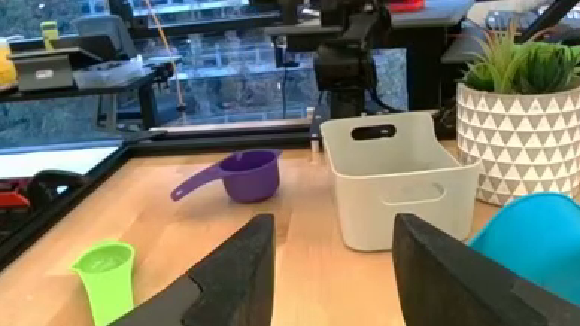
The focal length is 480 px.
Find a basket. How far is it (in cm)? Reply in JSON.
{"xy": [395, 179], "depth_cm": 42.5}
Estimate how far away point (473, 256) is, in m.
0.08
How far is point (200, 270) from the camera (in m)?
0.08
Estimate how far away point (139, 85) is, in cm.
212.3
